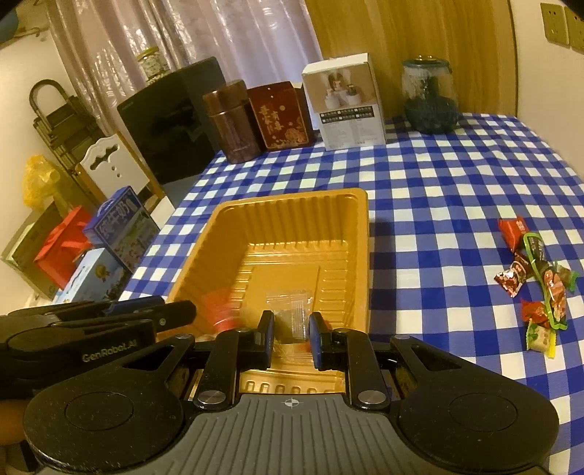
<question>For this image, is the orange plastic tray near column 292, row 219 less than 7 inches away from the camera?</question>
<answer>No.</answer>
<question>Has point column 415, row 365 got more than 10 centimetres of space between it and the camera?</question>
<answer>No.</answer>
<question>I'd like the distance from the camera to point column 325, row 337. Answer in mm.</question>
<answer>98 millimetres.</answer>
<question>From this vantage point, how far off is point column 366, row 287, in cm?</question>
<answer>22.8 centimetres.</answer>
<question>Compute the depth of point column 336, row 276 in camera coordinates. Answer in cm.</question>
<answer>32.4 centimetres.</answer>
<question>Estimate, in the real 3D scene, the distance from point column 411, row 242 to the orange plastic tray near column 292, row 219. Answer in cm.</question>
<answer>16.0 centimetres.</answer>
